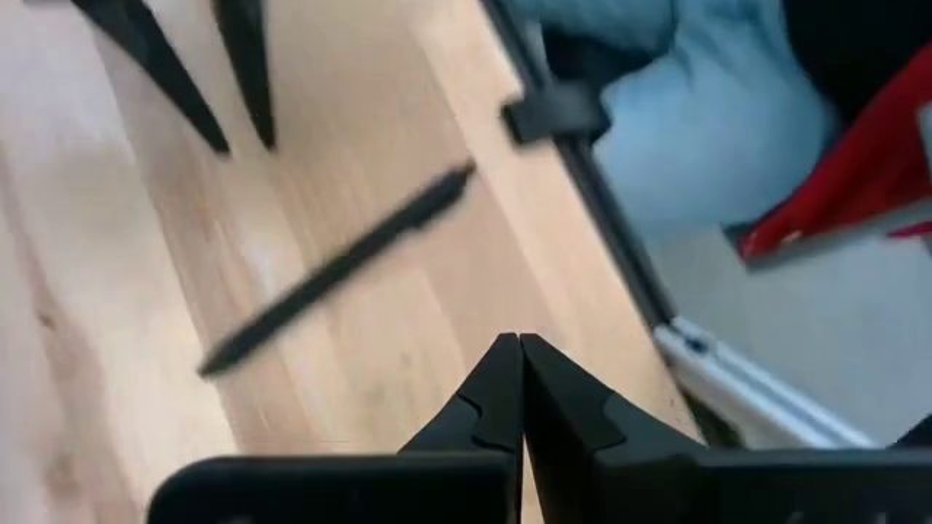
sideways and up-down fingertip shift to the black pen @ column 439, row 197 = 25 millimetres to the left; 11 millimetres up
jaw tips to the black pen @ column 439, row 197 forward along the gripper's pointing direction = 117 millimetres
